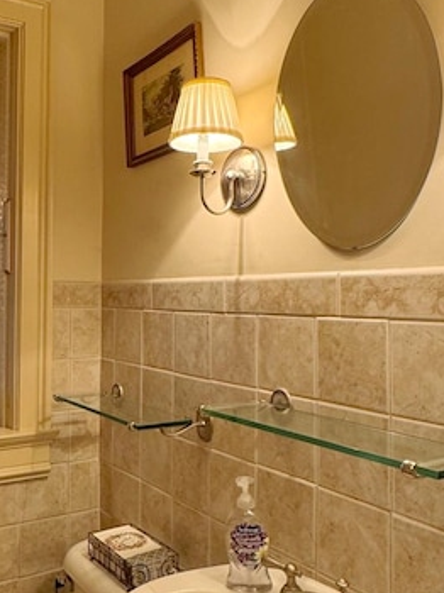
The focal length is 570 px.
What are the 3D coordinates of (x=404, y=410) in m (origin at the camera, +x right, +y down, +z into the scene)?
(0.26, 0.17, 0.93)

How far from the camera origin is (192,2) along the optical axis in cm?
139

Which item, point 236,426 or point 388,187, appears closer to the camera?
point 388,187

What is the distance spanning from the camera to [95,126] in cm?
169

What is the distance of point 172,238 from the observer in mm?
1426

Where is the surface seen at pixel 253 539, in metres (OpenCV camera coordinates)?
(0.04, 0.44, 1.06)

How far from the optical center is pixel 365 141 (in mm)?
1005

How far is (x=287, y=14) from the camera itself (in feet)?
3.80

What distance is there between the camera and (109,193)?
1669 mm

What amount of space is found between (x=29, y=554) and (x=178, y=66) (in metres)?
1.38

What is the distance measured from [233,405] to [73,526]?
0.78 metres

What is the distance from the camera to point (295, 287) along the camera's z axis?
1103mm

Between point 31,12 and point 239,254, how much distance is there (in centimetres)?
98

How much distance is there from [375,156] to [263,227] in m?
0.27

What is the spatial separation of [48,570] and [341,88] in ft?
4.73

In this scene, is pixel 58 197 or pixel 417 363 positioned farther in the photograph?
pixel 58 197

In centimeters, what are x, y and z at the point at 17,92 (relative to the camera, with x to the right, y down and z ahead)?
(-59, -58, 153)

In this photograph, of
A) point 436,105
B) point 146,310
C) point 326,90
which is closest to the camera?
point 436,105

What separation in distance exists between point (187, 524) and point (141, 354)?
1.42ft

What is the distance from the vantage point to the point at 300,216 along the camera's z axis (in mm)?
1104

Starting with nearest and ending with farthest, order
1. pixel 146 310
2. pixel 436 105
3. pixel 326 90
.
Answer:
pixel 436 105 → pixel 326 90 → pixel 146 310

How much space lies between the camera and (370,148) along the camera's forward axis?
1.00 meters

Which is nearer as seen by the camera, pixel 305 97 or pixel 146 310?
pixel 305 97
